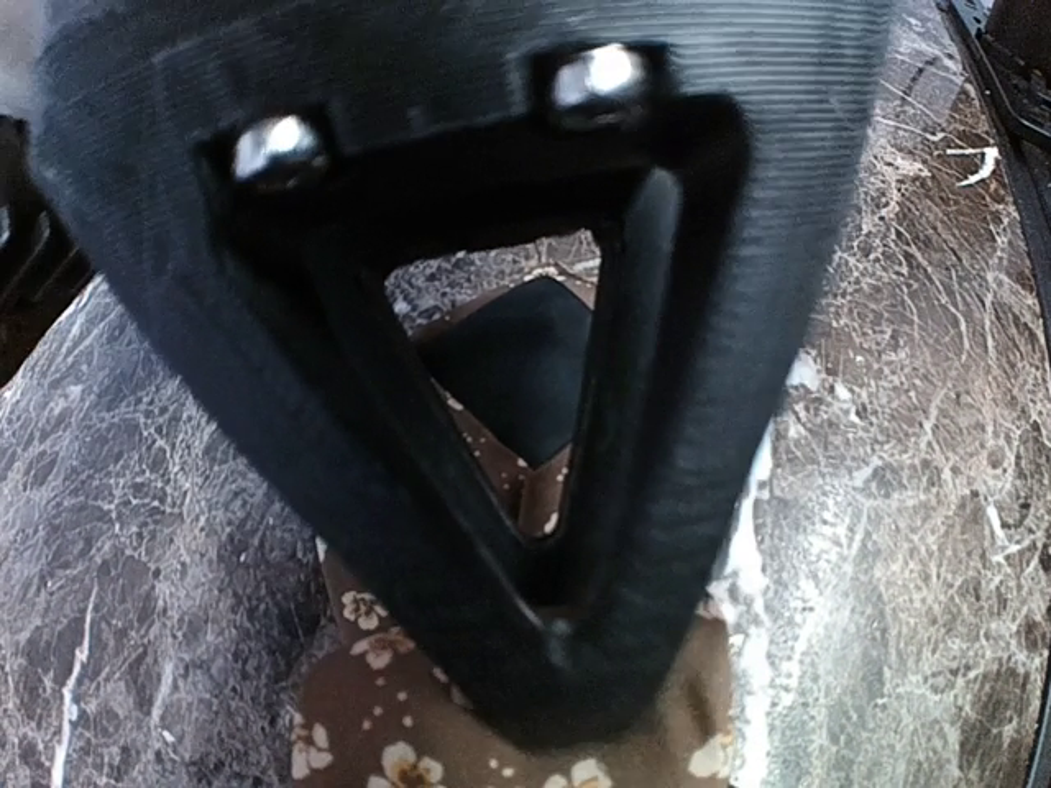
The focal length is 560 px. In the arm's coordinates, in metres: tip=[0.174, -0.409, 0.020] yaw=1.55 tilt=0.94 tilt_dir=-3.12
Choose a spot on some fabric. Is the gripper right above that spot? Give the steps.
Fabric: pixel (385, 721)
Going straight down, the gripper lands at: (525, 694)
Gap right in the picture: about -0.017 m
Gap up in the picture: about -0.004 m
Picture right, in the arm's axes = (cos(yaw), sin(yaw)) = (cos(1.55), sin(1.55)) = (0.021, 1.000)
Picture up, in the arm's axes = (-sin(yaw), cos(yaw)) = (-1.000, 0.021)
Move = gap right * picture right + gap up * picture up = -0.017 * (0.021, 1.000) + (-0.004) * (-1.000, 0.021) = (0.004, -0.017) m
Target = tip + move = (0.174, -0.409) + (0.004, -0.017) = (0.178, -0.426) m
Distance to move = sqrt(0.004^2 + (-0.017)^2) = 0.017 m
Lined up (within 0.02 m)? 0.017 < 0.02, so yes
